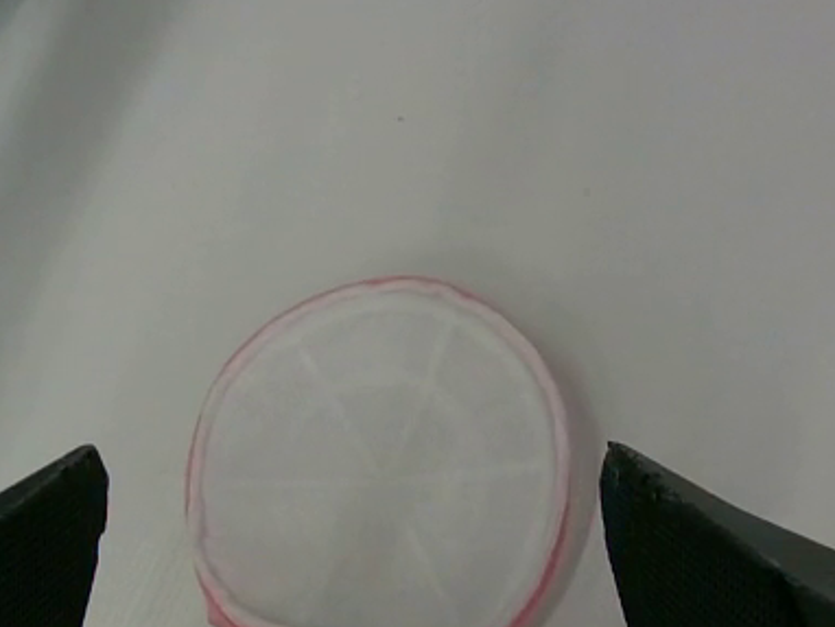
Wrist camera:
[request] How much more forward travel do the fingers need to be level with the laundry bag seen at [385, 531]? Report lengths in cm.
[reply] 8.3 centimeters
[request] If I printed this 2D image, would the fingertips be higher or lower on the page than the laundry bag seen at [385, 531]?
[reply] higher
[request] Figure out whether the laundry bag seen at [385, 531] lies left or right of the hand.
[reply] right
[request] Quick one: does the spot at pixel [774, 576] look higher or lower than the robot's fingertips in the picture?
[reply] lower
